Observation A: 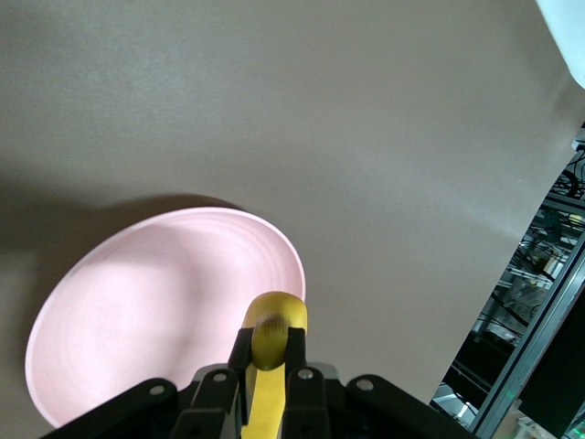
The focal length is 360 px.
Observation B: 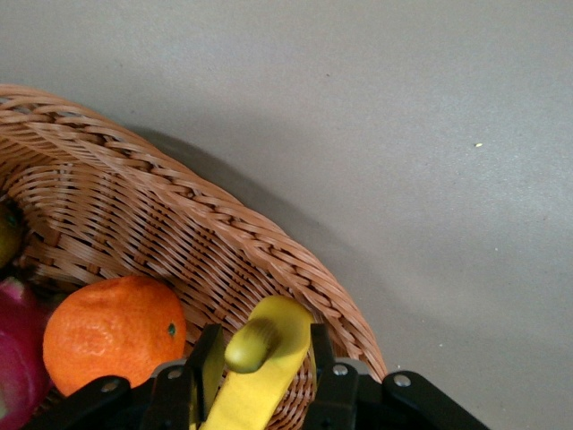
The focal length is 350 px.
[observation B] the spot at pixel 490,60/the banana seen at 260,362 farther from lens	the spot at pixel 490,60
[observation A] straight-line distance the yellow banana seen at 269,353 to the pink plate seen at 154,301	141 mm
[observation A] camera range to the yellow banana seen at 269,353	138 mm
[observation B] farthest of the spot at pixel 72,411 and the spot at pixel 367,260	the spot at pixel 367,260
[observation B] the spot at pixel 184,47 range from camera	215 mm
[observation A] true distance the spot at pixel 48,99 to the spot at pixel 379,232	299 mm
